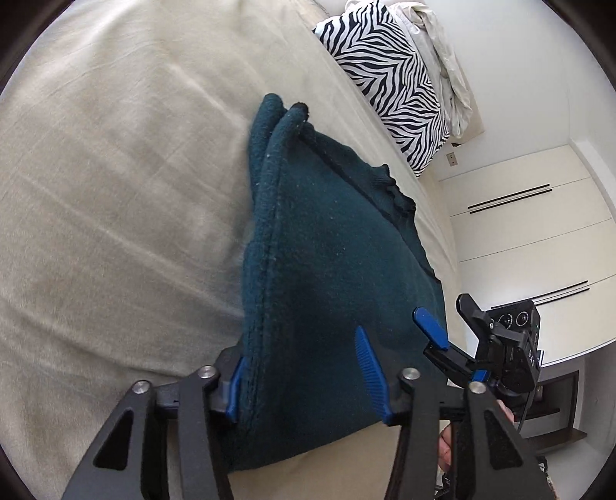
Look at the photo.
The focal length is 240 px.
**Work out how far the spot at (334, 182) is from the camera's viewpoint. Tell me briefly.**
In camera coordinates, the spot at (334, 182) has a depth of 20.4 cm.

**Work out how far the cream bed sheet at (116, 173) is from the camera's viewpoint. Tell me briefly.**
In camera coordinates, the cream bed sheet at (116, 173) has a depth of 6.5 cm.

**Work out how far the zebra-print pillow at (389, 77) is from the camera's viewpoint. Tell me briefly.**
In camera coordinates, the zebra-print pillow at (389, 77) has a depth of 47.5 cm.

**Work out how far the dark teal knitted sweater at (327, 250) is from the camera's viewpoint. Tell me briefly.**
In camera coordinates, the dark teal knitted sweater at (327, 250) has a depth of 16.5 cm.

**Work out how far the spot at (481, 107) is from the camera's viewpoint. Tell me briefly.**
In camera coordinates, the spot at (481, 107) has a depth of 122.7 cm.

